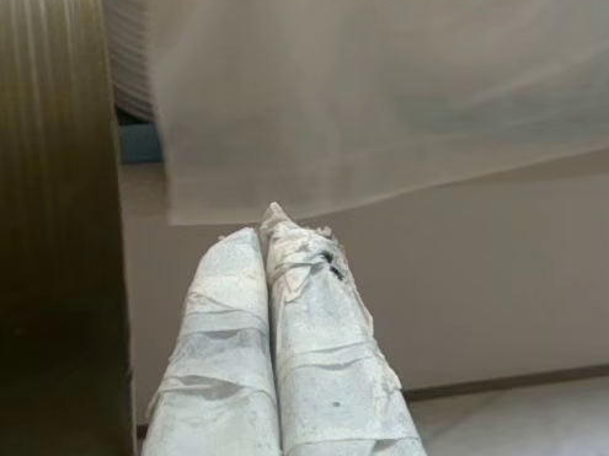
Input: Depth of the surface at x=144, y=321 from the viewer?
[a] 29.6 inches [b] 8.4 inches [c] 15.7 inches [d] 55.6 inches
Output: a
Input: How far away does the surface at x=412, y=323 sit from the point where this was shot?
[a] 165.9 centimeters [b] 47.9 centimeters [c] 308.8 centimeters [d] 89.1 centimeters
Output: d
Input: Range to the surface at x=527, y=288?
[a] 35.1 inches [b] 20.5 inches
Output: a
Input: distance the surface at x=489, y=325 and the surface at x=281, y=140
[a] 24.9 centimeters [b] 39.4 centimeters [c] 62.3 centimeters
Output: b
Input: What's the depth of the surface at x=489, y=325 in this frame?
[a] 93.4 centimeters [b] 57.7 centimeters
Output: a
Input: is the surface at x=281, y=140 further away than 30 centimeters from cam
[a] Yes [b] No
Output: a
